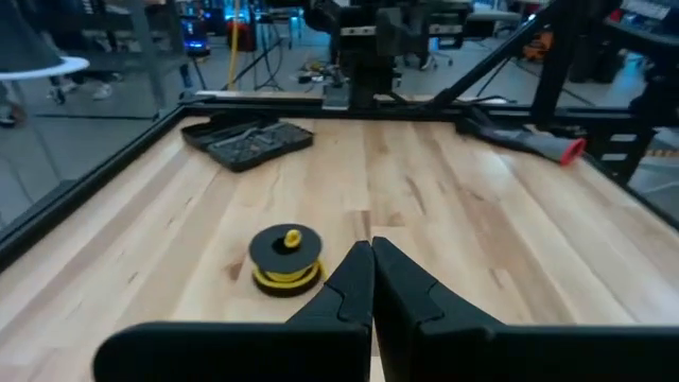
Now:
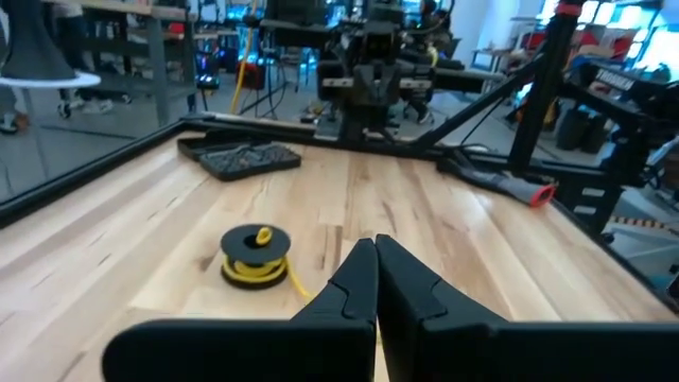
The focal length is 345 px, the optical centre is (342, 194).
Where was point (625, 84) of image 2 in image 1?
[658, 12]
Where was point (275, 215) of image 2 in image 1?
[297, 206]
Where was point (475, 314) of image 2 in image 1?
on the gripper
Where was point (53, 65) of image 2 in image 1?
[37, 54]
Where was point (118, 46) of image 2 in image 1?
[98, 20]
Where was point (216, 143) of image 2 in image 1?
[222, 128]
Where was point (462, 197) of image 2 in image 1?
[487, 162]
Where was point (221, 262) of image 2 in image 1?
[251, 269]
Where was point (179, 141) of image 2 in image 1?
[183, 130]
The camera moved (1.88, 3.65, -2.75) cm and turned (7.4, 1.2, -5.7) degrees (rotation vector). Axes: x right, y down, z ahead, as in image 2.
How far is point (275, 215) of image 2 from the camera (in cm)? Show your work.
In image 1: (297, 206)
Lens distortion: small
With the camera's turn undone = (297, 206) rotated by (-7.4, -1.2, 5.7) degrees = (286, 246)
Parallax in y = 246 - 215 = 31 px
Pixels from centre = 246 - 194 = 52 px
Depth = (focal length * move down - pixels from centre * move ahead) / parallax = (345 * 3.65 - 52 * (-2.75)) / 31 = (1259.25 - (-143)) / 31 = 1402.25 / 31 = 45.2 cm
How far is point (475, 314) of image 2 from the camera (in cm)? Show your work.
In image 1: it moves with the camera, so can't triangulate
Estimated depth: about 6.0 cm
